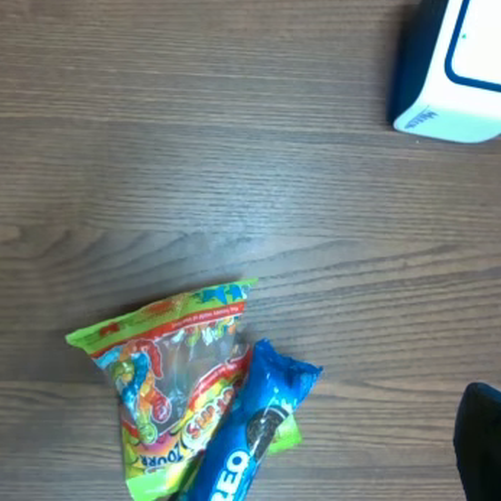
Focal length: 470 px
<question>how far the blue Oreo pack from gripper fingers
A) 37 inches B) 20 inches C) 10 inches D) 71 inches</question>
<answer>C</answer>
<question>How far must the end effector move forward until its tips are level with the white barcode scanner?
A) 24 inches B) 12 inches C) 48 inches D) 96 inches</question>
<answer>B</answer>
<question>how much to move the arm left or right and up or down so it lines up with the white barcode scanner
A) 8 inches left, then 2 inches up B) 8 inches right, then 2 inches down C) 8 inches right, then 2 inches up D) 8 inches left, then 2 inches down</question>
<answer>C</answer>
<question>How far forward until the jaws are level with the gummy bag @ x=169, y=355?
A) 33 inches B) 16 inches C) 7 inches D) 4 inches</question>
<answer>C</answer>
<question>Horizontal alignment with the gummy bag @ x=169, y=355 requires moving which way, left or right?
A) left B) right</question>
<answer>A</answer>
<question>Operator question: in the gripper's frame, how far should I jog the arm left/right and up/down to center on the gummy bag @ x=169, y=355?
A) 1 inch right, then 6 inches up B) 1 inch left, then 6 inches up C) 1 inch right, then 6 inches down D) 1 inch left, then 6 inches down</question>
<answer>D</answer>
